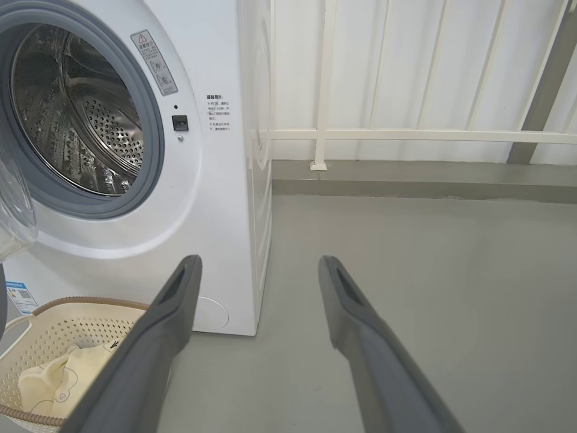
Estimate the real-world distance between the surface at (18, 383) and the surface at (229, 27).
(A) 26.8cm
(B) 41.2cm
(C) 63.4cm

C

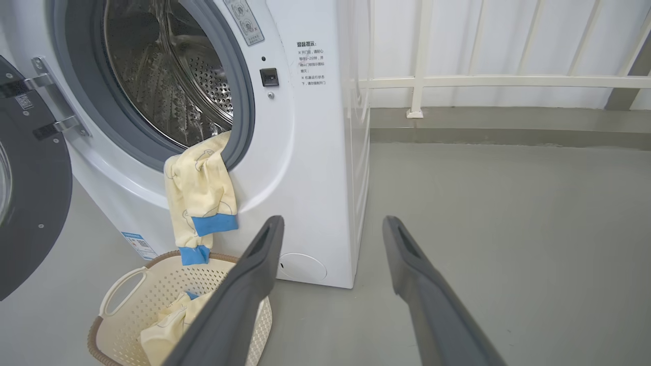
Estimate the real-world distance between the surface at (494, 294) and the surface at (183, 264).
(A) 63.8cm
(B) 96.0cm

A

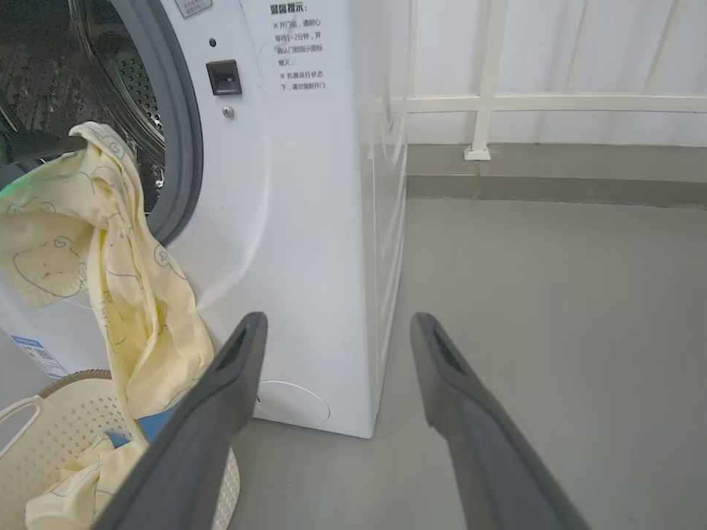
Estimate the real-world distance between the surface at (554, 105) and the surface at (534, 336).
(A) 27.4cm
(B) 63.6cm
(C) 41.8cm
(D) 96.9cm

B

